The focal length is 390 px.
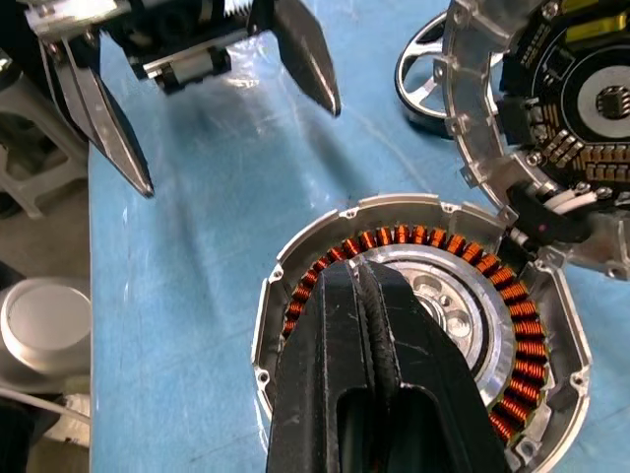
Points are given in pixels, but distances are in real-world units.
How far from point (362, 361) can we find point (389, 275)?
2.9cm

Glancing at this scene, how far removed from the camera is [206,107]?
24.9 centimetres

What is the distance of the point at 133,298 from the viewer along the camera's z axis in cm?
17.5

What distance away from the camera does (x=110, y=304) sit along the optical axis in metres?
0.176

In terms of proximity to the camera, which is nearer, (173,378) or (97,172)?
(173,378)

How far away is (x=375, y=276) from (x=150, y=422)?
110mm

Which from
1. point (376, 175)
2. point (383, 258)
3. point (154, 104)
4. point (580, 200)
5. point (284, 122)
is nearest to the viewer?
point (580, 200)

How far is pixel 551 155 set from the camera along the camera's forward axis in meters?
0.105

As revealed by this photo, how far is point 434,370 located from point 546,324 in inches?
2.97

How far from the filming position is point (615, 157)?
0.304ft

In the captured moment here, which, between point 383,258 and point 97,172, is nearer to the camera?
point 383,258

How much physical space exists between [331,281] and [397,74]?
165mm

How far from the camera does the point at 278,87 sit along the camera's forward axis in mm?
247

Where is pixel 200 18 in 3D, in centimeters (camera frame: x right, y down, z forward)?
(-5.0, -10.0, 17.4)

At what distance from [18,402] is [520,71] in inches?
14.98

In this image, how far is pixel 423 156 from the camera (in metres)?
0.190

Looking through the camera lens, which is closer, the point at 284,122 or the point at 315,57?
the point at 315,57

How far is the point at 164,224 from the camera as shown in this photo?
196 millimetres

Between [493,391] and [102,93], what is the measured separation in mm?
170

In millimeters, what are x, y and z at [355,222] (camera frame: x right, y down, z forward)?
(17, -6, 142)

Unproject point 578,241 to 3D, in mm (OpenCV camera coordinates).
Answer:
(75, 1, 107)

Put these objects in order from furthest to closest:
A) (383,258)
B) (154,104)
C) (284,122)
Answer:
(154,104), (284,122), (383,258)

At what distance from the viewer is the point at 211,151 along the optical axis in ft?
0.728
